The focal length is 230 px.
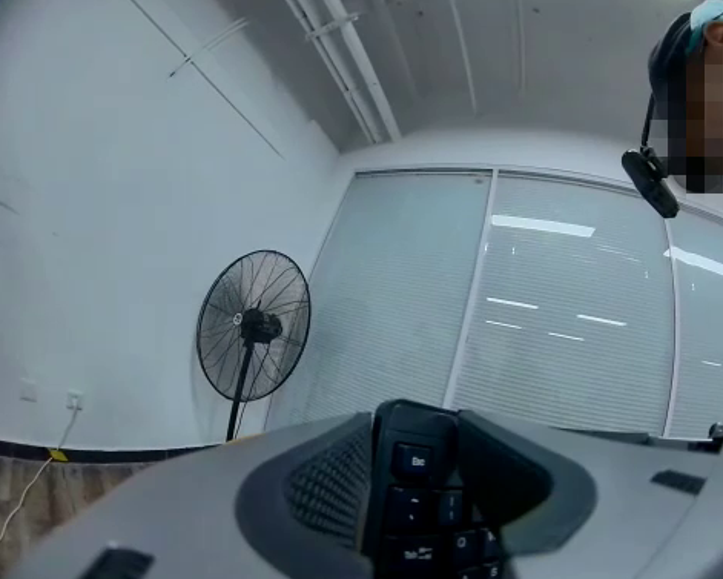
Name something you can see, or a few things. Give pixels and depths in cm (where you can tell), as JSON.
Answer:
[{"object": "keyboard", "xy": [438, 556]}, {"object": "standing fan", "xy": [252, 321], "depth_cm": 115.4}]

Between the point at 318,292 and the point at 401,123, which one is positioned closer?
the point at 318,292

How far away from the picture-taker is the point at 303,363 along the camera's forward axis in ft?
4.558

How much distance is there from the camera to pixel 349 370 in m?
1.224

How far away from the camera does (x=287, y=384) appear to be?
1.394 m

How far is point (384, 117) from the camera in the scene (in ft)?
5.026

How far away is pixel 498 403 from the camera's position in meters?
0.816

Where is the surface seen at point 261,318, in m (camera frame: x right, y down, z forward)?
(-0.510, 0.143, 1.169)

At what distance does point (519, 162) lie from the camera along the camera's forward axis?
1129mm

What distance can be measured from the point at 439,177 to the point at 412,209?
0.307 metres

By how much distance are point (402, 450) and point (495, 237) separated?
125.3 cm

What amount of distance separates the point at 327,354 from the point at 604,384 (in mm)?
1417

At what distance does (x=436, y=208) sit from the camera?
4.309 feet

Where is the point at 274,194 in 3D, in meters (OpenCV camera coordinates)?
(-0.588, -0.621, 1.483)

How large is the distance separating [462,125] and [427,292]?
1.372 m

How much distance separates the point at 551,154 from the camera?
103.5 centimetres

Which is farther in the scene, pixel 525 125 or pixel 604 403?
pixel 525 125

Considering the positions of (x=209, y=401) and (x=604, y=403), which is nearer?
(x=604, y=403)
